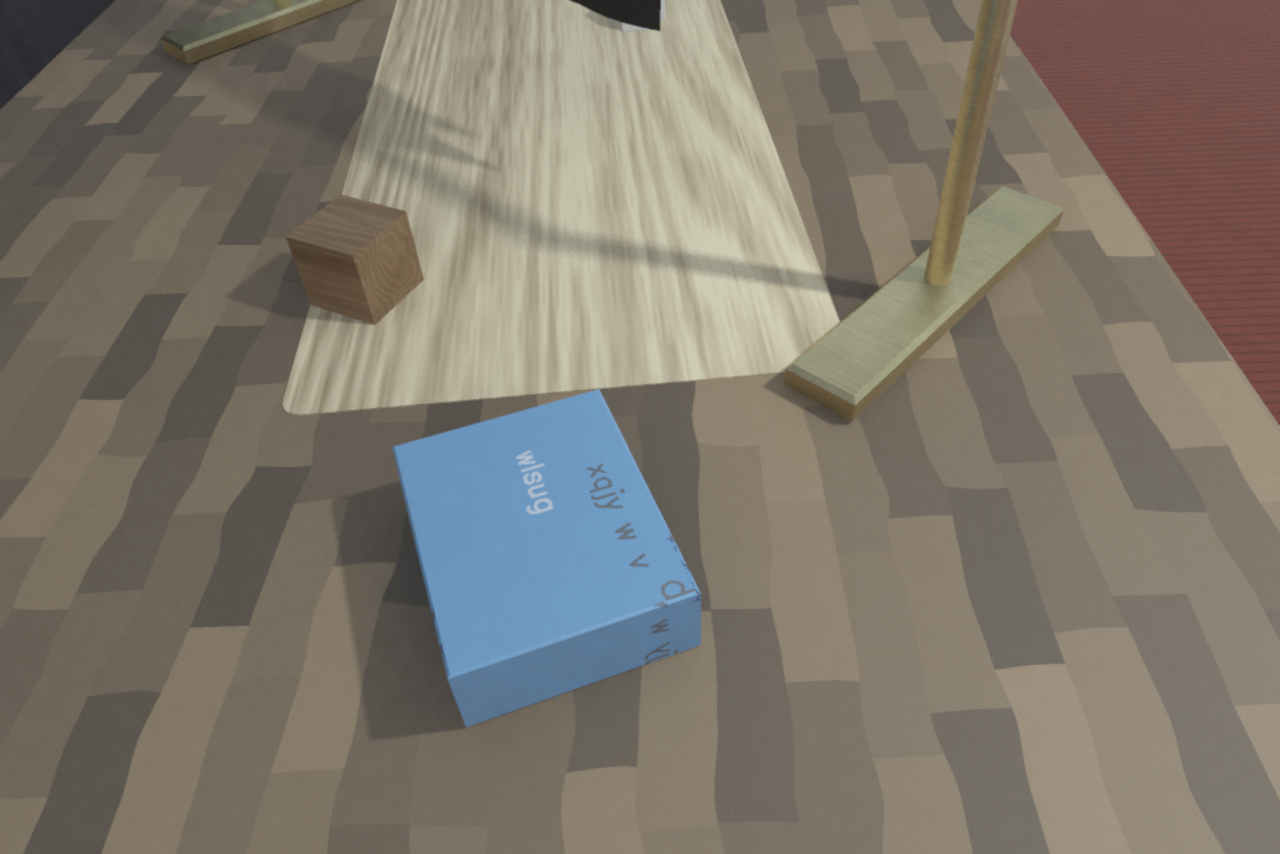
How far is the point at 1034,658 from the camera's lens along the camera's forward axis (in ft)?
0.849

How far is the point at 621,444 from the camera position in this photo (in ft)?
0.942

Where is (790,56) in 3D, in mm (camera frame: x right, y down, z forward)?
(89, -218, 542)

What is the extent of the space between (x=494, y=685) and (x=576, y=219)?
0.815ft

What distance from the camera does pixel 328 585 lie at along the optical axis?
0.288 metres

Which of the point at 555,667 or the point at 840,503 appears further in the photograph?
the point at 840,503

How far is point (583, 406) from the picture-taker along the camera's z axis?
30.0cm

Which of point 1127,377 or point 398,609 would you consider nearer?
point 398,609

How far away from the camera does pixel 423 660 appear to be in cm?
26.8

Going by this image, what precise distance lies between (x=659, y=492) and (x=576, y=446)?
0.037m

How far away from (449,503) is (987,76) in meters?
0.221

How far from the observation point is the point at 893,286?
0.362 metres

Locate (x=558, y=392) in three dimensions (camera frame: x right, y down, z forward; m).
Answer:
(-0.031, -0.013, 0.345)

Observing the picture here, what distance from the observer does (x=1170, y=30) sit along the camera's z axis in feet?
7.116

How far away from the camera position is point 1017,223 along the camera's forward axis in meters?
0.389

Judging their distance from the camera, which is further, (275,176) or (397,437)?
(275,176)

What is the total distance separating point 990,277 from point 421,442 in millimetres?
231
